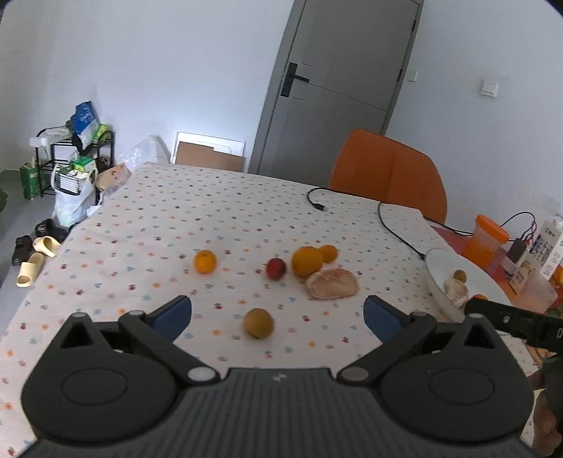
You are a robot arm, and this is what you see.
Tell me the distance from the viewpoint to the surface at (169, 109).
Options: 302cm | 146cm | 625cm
146cm
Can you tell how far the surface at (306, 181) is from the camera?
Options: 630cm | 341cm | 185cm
185cm
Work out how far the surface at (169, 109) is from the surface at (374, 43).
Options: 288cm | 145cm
145cm
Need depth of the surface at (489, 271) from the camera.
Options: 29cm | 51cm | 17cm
51cm
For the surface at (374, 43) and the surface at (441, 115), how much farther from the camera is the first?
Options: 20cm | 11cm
20cm
